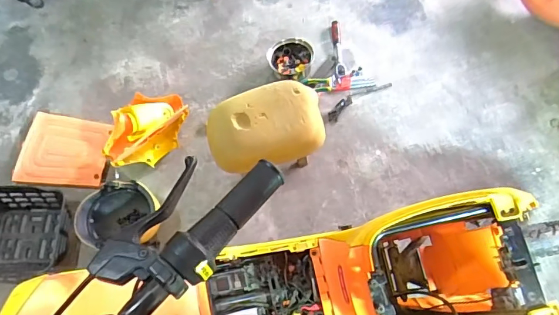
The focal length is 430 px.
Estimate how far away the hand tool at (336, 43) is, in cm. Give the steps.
Edges: (335, 20), (340, 77)
Physical size across the view ≈ 21.4 cm
Size in pixels = √((340 - 335)² + (77 - 20)²) = 57 px
Depth = focal length · physical size / size in pixels = 430 · 21.4 / 57 = 161.4 cm
